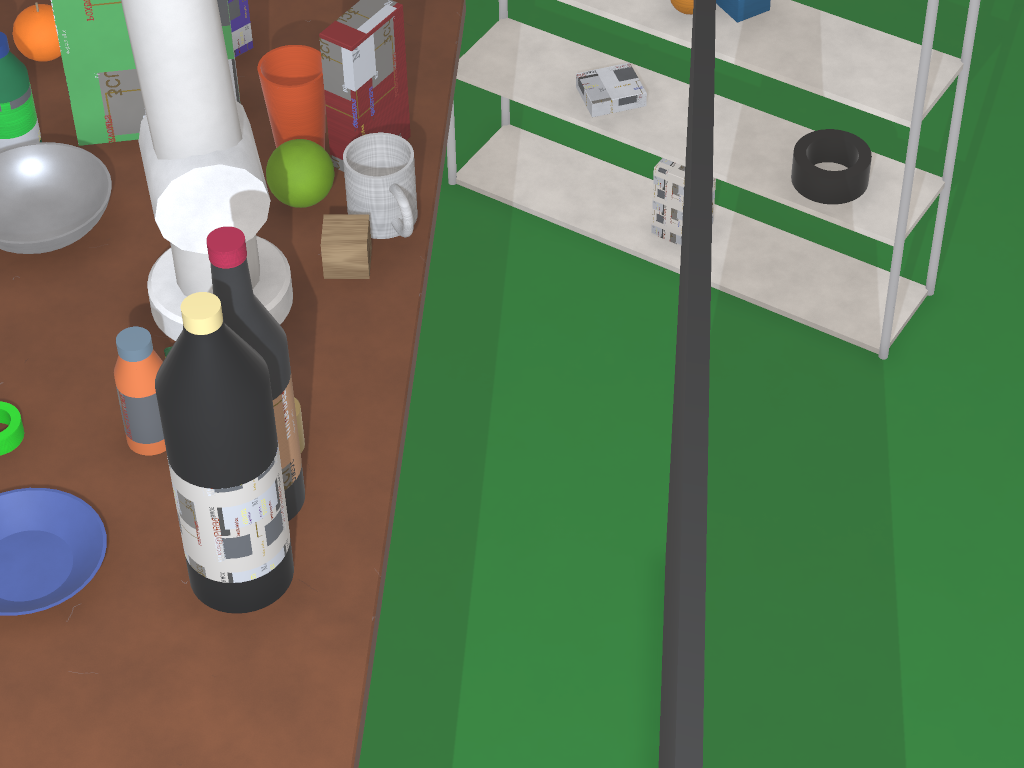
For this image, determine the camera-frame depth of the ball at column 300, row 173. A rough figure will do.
~222 cm
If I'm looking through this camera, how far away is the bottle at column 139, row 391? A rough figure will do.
~199 cm
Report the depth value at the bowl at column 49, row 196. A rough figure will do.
~228 cm
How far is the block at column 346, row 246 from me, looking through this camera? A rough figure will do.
~217 cm
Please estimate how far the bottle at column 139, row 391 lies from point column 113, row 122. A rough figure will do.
~44 cm
